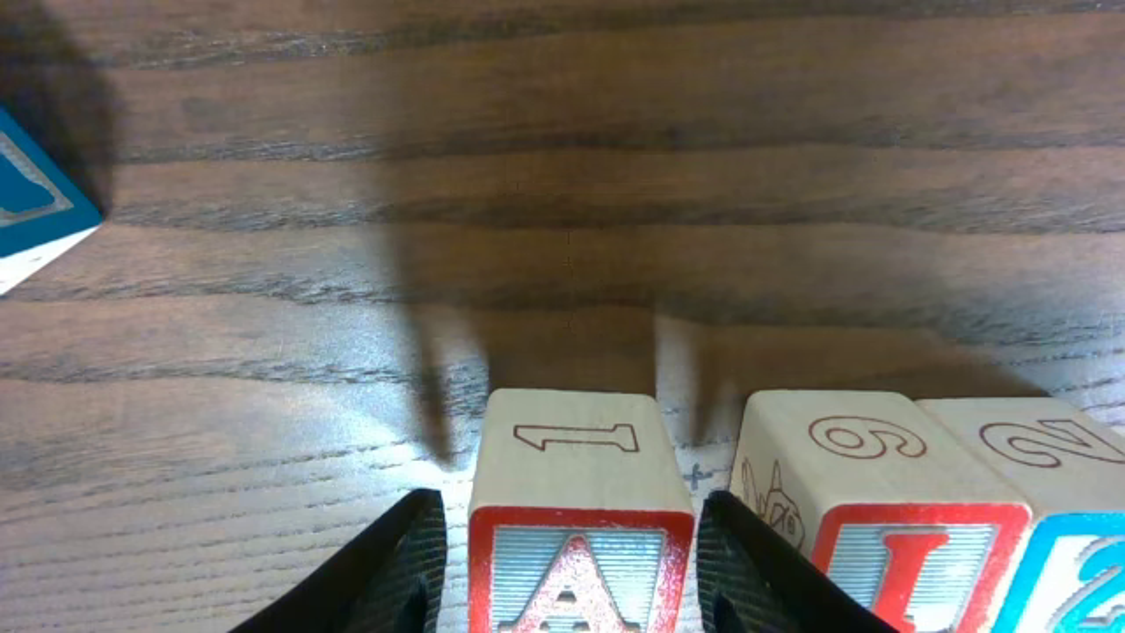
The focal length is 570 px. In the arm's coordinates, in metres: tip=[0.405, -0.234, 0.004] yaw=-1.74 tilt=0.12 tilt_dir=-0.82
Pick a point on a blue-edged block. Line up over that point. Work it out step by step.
Blue-edged block: at (48, 217)
Where the gripper would land: (560, 519)
Gap right in the picture ≈ -0.069 m
Gap up in the picture ≈ 0.050 m
Picture right, in the arm's axes = (cos(yaw), sin(yaw)) = (cos(-1.74), sin(-1.74)) = (-0.168, -0.986)
Picture up, in the arm's axes = (-sin(yaw), cos(yaw)) = (0.986, -0.168)
Move = gap right × picture right + gap up × picture up = -0.069 × (-0.168, -0.986) + 0.050 × (0.986, -0.168) = (0.061, 0.060) m
Target = tip + move = (0.405, -0.234) + (0.061, 0.060) = (0.466, -0.174) m
Length of the move = √(0.061² + 0.060²) = 0.086 m
Lined up before moving (within 0.02 m)? 0.086 ≥ 0.02, so no
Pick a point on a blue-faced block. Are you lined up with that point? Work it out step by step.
Blue-faced block: at (1052, 451)
Where the gripper would land: (560, 519)
Gap right in the picture ≈ 0.077 m
Gap up in the picture ≈ 0.015 m
Picture right, in the arm's axes = (cos(yaw), sin(yaw)) = (cos(-1.74), sin(-1.74)) = (-0.168, -0.986)
Picture up, in the arm's axes = (-sin(yaw), cos(yaw)) = (0.986, -0.168)
Move = gap right × picture right + gap up × picture up = 0.077 × (-0.168, -0.986) + 0.015 × (0.986, -0.168) = (0.002, -0.078) m
Target = tip + move = (0.405, -0.234) + (0.002, -0.078) = (0.407, -0.312) m
Length of the move = √(0.002² + (-0.078)²) = 0.078 m
Lined up (within 0.02 m)? 0.078 ≥ 0.02, so no
